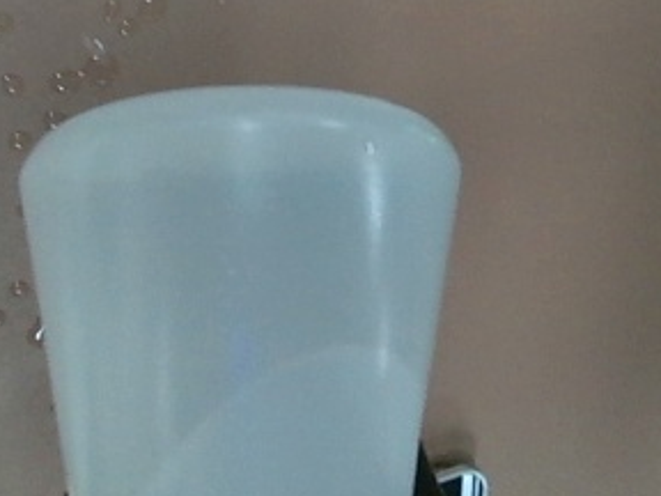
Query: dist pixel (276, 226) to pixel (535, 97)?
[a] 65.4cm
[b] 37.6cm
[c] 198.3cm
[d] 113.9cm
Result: [b] 37.6cm
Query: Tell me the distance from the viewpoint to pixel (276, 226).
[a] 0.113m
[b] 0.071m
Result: [a] 0.113m
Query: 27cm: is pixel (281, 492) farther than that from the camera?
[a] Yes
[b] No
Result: [b] No
